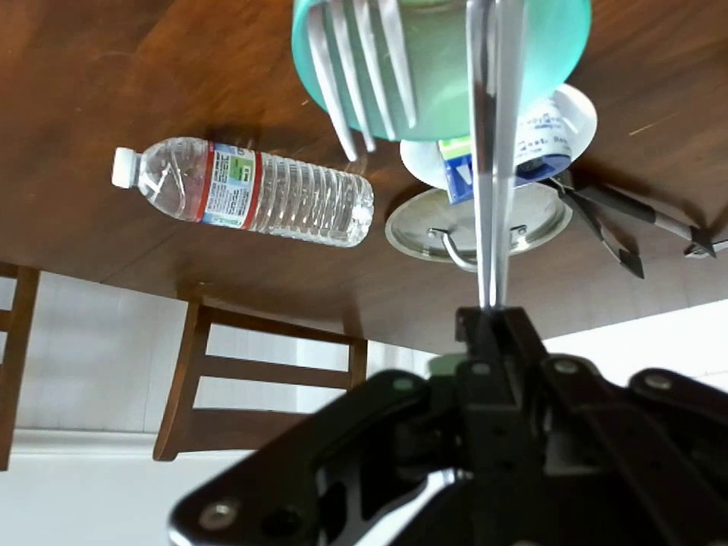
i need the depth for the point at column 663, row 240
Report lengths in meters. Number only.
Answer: 0.615
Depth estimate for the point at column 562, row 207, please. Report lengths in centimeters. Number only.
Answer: 54.0
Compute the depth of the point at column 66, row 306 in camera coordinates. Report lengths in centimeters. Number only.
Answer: 120.6
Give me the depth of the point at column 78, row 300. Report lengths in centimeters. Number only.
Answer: 122.1
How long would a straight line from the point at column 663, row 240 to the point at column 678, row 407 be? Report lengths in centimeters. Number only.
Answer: 58.1
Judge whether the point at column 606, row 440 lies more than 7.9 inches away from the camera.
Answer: Nope
